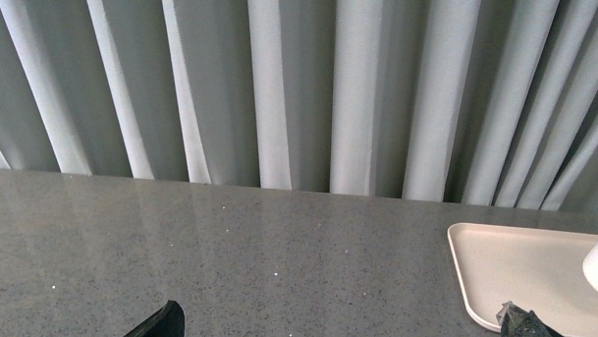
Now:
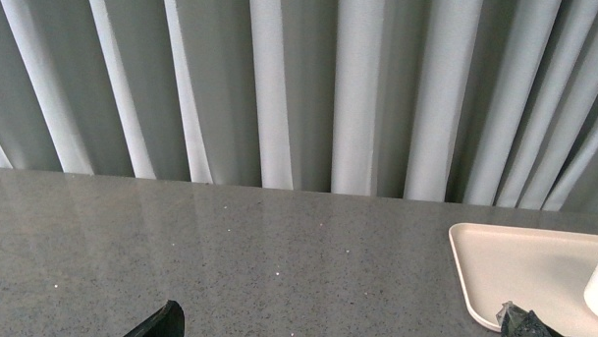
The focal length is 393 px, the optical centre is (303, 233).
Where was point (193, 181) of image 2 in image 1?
[192, 181]
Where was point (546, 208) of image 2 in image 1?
[545, 208]
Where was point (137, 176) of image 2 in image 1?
[136, 176]
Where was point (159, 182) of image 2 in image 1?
[157, 182]
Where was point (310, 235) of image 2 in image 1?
[309, 235]
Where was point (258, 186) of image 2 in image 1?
[257, 186]
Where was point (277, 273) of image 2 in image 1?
[275, 274]
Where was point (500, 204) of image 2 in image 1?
[498, 204]
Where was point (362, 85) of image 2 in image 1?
[361, 85]
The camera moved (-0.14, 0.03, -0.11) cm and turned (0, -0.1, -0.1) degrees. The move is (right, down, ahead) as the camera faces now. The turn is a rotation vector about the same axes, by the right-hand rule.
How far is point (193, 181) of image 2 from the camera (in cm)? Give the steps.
Match in image 1: (192, 181)
Lens distortion: small
Corrected for the turn = (192, 181) rotated by (0, 0.1, 0.1) degrees = (193, 181)
Parallax in x = 193 - 193 = 0 px, too small to triangulate
Estimated depth: about 74.3 cm
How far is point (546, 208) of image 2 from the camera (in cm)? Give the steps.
Match in image 1: (545, 208)
Lens distortion: small
Corrected for the turn = (545, 208) rotated by (0, 0.1, 0.1) degrees = (546, 208)
Parallax in x = 546 - 546 = 0 px, too small to triangulate
Estimated depth: about 67.1 cm
